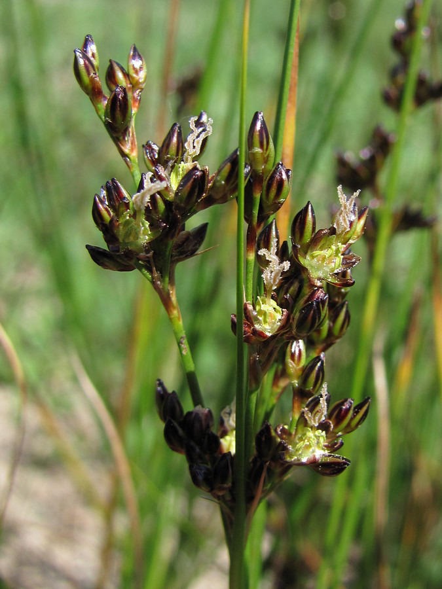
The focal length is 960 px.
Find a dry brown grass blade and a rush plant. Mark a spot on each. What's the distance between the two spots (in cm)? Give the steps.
Dry brown grass blade: pixel (290, 136), depth ~ 8.0 cm
Rush plant: pixel (266, 309), depth ~ 6.5 cm
Gap across the image ~ 1.5 cm
Depth gap = 8.0 - 6.5 = 1.5 cm
Straight-line distance = sqrt(gap across the image**2 + depth gap**2) = sqrt(1.5**2 + 1.5**2) = 2.1 cm
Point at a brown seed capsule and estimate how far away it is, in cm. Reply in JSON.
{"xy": [304, 226], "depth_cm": 6.7}
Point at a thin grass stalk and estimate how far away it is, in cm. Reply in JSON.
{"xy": [373, 310], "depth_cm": 10.2}
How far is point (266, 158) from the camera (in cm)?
6.7
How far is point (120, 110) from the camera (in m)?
0.068
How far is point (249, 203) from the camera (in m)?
0.068
